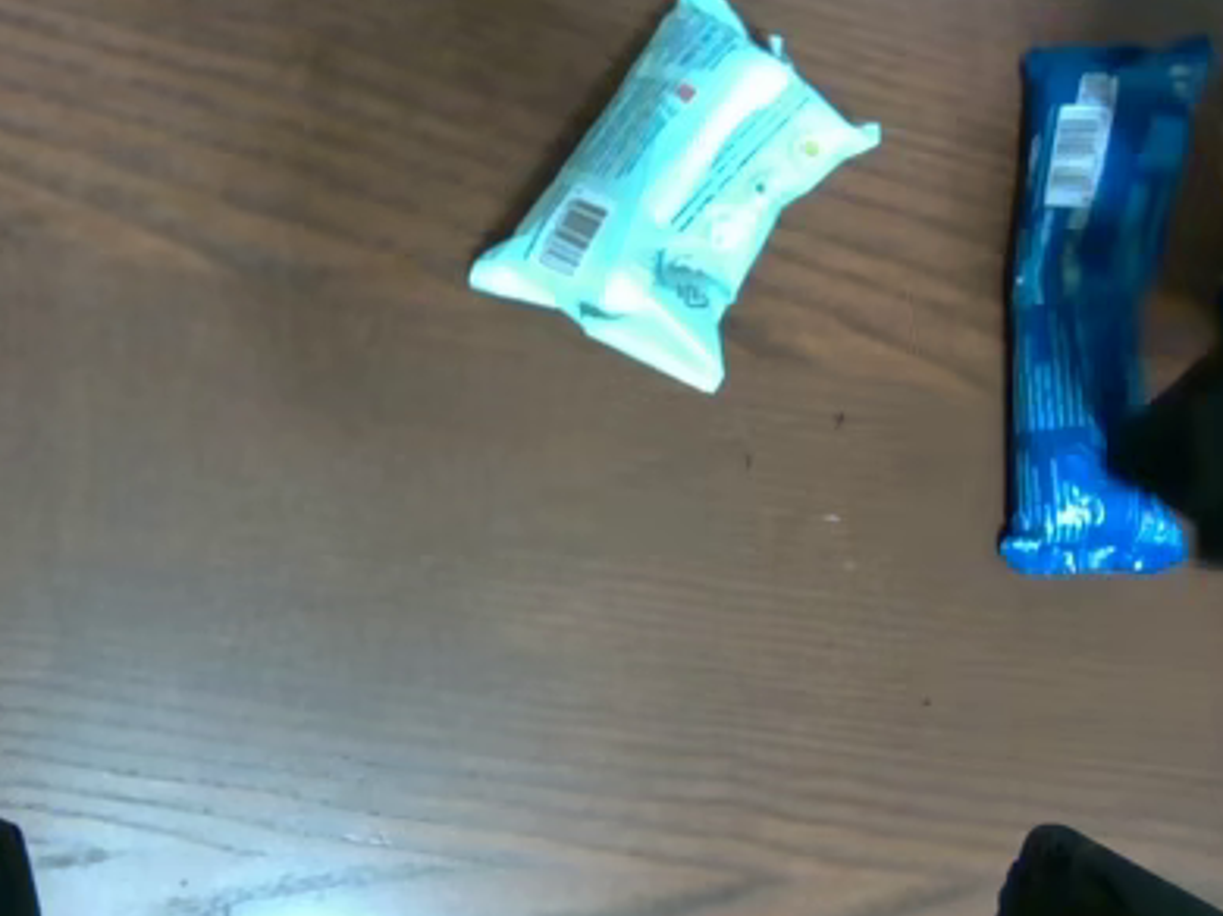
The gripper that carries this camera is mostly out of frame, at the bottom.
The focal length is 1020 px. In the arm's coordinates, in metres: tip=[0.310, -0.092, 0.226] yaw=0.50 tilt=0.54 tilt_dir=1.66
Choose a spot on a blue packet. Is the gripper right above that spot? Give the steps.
Blue packet: at (1114, 95)
Spot straight below the gripper: (337, 647)
Gap right in the picture ≈ 0.265 m
Gap up in the picture ≈ 0.194 m
Picture right, in the arm's axes = (cos(yaw), sin(yaw)) = (cos(0.50), sin(0.50)) = (0.878, 0.479)
Picture up, in the arm's axes = (-sin(yaw), cos(yaw)) = (-0.479, 0.878)
Move = gap right × picture right + gap up × picture up = 0.265 × (0.878, 0.479) + 0.194 × (-0.479, 0.878) = (0.140, 0.297) m
Target = tip + move = (0.310, -0.092) + (0.140, 0.297) = (0.450, 0.205) m
Distance to move = √(0.140² + 0.297²) = 0.328 m
Lined up (within 0.02 m)? 0.328 ≥ 0.02, so no
